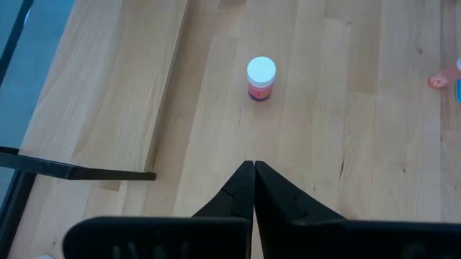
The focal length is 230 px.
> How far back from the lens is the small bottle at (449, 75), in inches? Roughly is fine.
13
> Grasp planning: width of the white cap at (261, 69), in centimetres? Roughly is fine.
4
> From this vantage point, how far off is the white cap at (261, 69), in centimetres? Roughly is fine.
32
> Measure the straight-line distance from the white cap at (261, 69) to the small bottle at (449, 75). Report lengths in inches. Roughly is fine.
11
